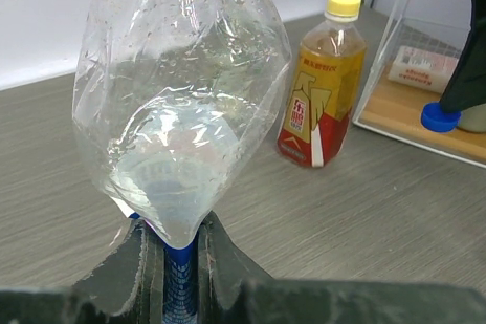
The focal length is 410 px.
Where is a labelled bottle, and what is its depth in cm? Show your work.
Position in the image: (331, 58)
Edge pixels: (296, 72), (357, 86)
Span in the image = √((357 − 296)² + (86 − 72)²) = 63 px
Actual span ≈ 6.5 cm
Depth = focal length × actual span / span in the image = 410 × 6.5 / 63 = 42.3 cm
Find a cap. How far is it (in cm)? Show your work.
Position in the image: (343, 7)
Edge pixels: (327, 6), (359, 6)
Span in the image = 359 − 327 = 32 px
Actual span ≈ 2.8 cm
Depth = focal length × actual span / span in the image = 410 × 2.8 / 32 = 35.9 cm
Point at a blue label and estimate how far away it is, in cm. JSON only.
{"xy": [180, 285], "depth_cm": 12.0}
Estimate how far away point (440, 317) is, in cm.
3.3
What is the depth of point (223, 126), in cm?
10.4
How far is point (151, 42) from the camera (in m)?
0.100
